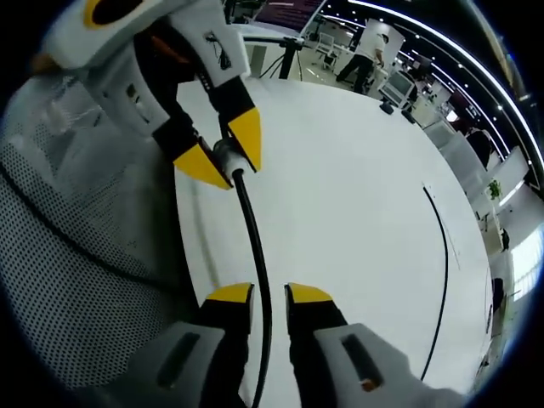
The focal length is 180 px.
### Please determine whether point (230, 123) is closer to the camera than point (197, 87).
yes

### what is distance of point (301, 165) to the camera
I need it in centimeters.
27.6 cm

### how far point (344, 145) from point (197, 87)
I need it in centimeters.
37.2 cm

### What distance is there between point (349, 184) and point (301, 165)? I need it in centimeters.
8.9 cm

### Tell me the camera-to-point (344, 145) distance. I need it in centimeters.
33.8 cm

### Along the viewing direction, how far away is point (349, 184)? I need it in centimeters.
28.1 cm

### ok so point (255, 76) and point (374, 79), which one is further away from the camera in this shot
point (374, 79)

